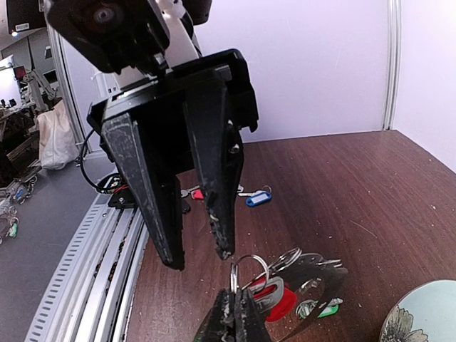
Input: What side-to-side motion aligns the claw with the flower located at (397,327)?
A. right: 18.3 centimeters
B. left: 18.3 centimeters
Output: A. right: 18.3 centimeters
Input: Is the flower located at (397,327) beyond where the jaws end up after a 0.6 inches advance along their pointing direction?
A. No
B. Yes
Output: B. Yes
